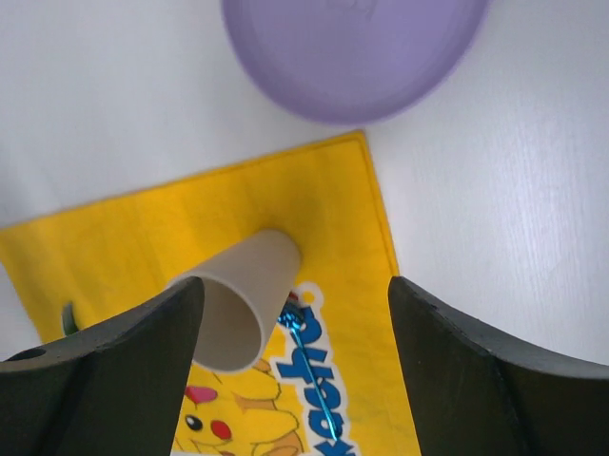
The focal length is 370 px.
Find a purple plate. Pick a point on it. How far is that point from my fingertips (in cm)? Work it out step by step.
Where the fingertips would meet: pixel (295, 281), depth ~ 14.9 cm
Purple plate: pixel (352, 47), depth ~ 29.4 cm
Ahead = object depth - fingertip depth = 29.4 - 14.9 = 14.5 cm
Right of the fingertips ~ 4.2 cm
Down from the fingertips ~ -16.6 cm
Straight-line distance = sqrt(ahead**2 + right**2 + down**2) = sqrt(14.5**2 + 4.2**2 + (-16.6)**2) = 22.4 cm
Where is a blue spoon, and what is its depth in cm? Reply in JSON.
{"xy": [312, 366], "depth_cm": 41.9}
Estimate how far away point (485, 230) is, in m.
0.313
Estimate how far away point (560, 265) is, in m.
0.304
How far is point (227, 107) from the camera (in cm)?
34.4
